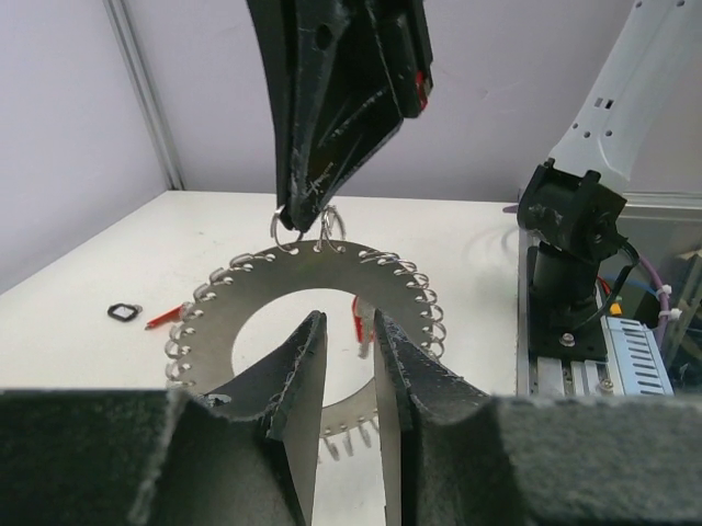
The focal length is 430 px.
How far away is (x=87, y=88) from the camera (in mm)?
738

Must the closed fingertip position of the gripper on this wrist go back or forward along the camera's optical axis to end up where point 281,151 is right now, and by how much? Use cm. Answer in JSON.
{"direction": "forward", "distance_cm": 4.1}

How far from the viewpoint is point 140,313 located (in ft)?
1.774

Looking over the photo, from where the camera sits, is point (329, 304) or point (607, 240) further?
point (329, 304)

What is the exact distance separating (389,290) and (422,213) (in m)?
0.509

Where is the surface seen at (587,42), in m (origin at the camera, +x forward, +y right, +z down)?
(0.596, 0.331, -0.316)

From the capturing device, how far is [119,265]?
65.0cm

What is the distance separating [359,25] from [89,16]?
0.783 m

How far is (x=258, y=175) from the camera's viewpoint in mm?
884

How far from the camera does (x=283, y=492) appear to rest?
0.068m

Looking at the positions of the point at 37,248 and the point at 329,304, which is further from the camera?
the point at 37,248

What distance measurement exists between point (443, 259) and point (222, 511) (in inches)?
21.67

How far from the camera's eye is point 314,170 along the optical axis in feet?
0.629

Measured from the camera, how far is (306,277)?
8.06 inches

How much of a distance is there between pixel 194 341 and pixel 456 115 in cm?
62.3

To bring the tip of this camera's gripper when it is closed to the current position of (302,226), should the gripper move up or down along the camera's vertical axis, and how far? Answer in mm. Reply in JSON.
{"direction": "up", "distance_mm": 37}

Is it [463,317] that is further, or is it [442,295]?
[442,295]

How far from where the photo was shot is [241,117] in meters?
0.825

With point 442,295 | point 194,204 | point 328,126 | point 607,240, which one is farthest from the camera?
point 194,204

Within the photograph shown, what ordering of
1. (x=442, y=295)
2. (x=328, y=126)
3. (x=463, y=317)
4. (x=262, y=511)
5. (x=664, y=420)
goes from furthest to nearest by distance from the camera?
1. (x=442, y=295)
2. (x=463, y=317)
3. (x=328, y=126)
4. (x=262, y=511)
5. (x=664, y=420)

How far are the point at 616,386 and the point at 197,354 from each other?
363 mm

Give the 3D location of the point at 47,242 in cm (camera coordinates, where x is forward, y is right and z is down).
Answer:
(68.8, -49.1, -4.0)

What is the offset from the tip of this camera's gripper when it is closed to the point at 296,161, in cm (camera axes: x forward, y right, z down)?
(3.9, -2.4, -6.4)

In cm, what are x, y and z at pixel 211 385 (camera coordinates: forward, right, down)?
(21.1, -6.9, 5.8)

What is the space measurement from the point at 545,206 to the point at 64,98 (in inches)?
29.61

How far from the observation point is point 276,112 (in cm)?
18.8

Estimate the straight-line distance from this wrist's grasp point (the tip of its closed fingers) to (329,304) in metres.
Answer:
0.373
